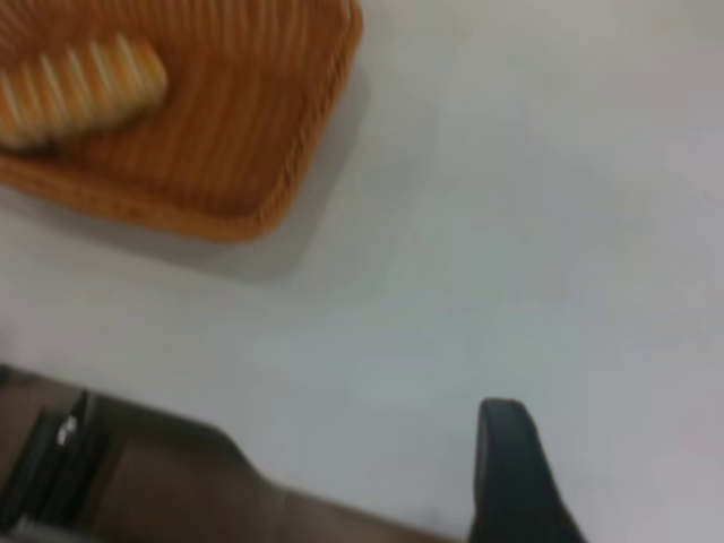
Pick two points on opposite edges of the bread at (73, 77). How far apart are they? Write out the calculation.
Actual size ≈ 6.2 cm
Endpoints: (65, 48), (90, 131)
Size in the image = √((90 − 65)² + (131 − 48)²) = 87 px
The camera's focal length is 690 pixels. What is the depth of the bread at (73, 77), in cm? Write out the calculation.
Depth = focal length × actual size ÷ size in the image = 690 × 6.2 ÷ 87 = 49.2 cm
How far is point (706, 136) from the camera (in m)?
0.542
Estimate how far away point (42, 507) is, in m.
0.460
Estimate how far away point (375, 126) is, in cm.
55.2
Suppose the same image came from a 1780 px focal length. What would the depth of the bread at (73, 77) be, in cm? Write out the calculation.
Depth = focal length × actual size ÷ size in the image = 1780 × 6.2 ÷ 87 = 126.9 cm
